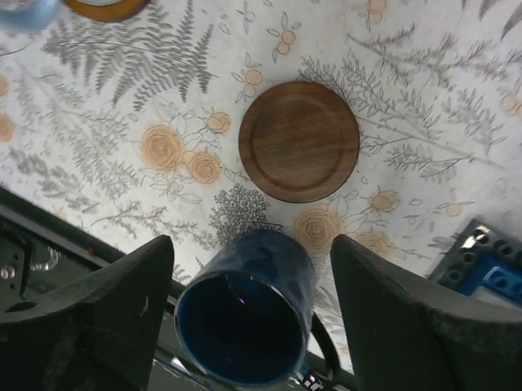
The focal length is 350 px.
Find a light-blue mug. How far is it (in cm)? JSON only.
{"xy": [25, 20], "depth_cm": 25.4}
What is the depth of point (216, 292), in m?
0.284
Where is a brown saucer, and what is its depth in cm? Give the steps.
Pixel: (299, 138)
Opposite edges: (239, 142), (359, 142)
Span in the image = 359 - 239 = 120 px
Real span: about 8.9 cm
Distance from the camera = focal length * real span / span in the image = 350 * 8.9 / 120 = 26.0 cm
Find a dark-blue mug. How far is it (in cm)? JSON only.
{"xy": [244, 309], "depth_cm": 30.4}
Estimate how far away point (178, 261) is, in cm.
11.9
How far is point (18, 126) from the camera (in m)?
0.333
